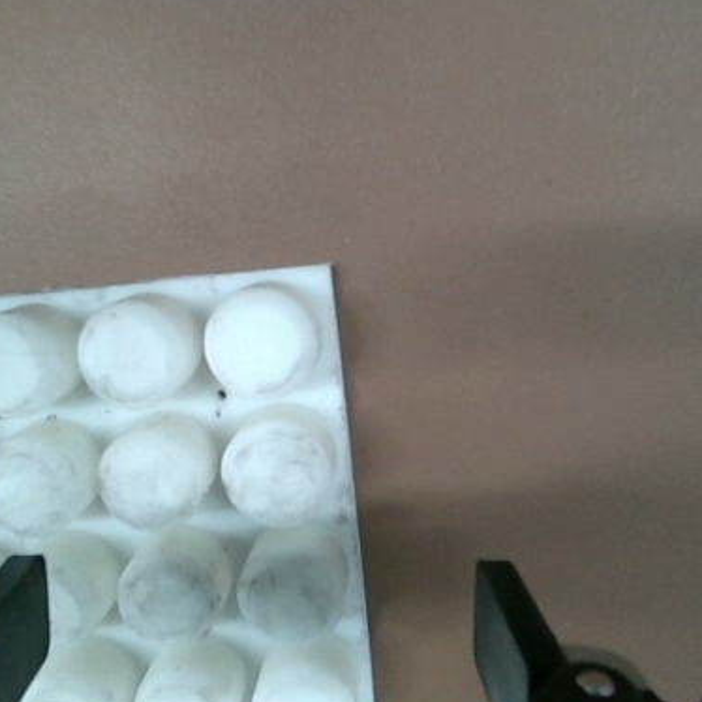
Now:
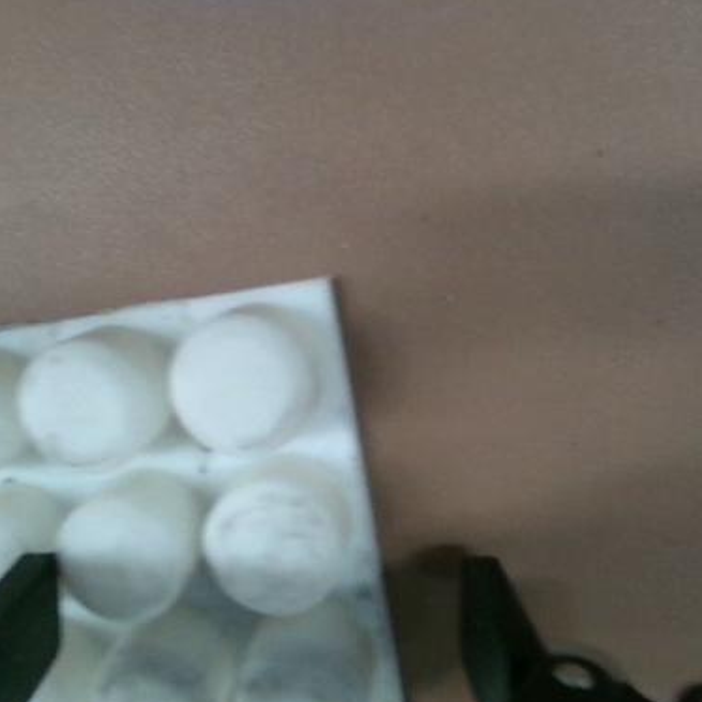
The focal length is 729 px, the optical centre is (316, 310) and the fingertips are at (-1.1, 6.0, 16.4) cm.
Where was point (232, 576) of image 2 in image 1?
[244, 494]
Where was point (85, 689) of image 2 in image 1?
[114, 586]
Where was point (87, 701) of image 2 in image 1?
[115, 594]
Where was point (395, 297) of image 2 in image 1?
[382, 284]
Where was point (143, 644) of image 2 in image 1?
[165, 550]
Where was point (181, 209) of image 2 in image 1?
[214, 202]
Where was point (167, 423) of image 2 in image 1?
[194, 374]
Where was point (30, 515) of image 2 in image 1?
[75, 444]
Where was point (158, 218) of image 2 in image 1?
[195, 208]
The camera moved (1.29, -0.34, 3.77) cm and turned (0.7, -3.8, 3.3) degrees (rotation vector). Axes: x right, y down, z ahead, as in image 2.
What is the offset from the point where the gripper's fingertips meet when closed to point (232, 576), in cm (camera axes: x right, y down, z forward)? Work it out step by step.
In image 1: (244, 494)
Lens distortion: small
Corrected for the turn = (244, 494) rotated by (-0.7, 3.8, -3.3) degrees = (303, 505)
Disparity in x = 303 - 232 = 71 px
Pixels from centre = 303 - 316 = -13 px
Depth = (focal length * move right - pixels from centre * move ahead) / disparity = (729 * 1.29 - (-13) * 3.77) / 71 = (940.41 - (-49.01)) / 71 = 989.42 / 71 = 13.9 cm
Right of the camera = (x - centre x) * depth / focal length = (232 - 316) * 13.9 / 729 = -1.6 cm
Down from the camera = (y - centre y) * depth / focal length = (576 - 310) * 13.9 / 729 = 5.1 cm
Offset = (right, down, depth) - fingertips = (-1.6, 5.1, 13.9) - (-1.1, 6.0, 16.4) = (-0.5, -0.9, -2.5) cm
Is that point where the fingertips would close? maybe
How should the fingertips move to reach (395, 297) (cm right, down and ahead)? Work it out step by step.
In image 1: (382, 284)
Lens distortion: small
Corrected for the turn = (382, 284) rotated by (-0.7, 3.8, -3.3) degrees = (430, 288)
Disparity in x = 430 - 395 = 35 px
Pixels from centre = 430 - 316 = 114 px
Depth = (focal length * move right - pixels from centre * move ahead) / disparity = (729 * 1.29 - 114 * 3.77) / 35 = (940.41 - 429.78) / 35 = 510.63 / 35 = 14.6 cm
Right of the camera = (x - centre x) * depth / focal length = (395 - 316) * 14.6 / 729 = 1.6 cm
Down from the camera = (y - centre y) * depth / focal length = (297 - 310) * 14.6 / 729 = -0.3 cm
Offset = (right, down, depth) - fingertips = (1.6, -0.3, 14.6) - (-1.1, 6.0, 16.4) = (2.7, -6.3, -1.8) cm
Is that point where the fingertips would close? no
